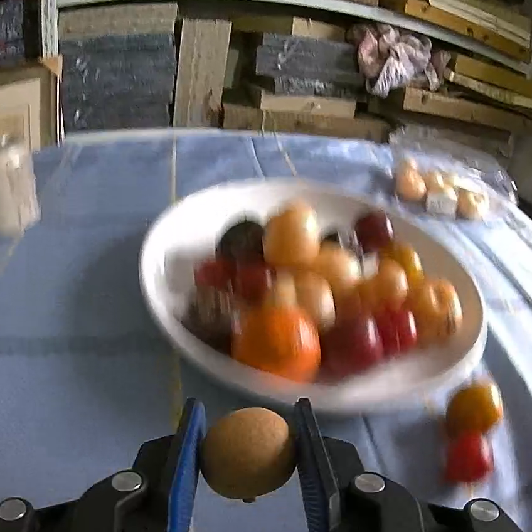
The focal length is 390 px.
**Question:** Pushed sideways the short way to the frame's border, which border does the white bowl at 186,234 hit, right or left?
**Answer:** Left

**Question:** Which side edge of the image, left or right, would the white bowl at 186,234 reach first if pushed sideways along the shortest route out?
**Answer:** Left

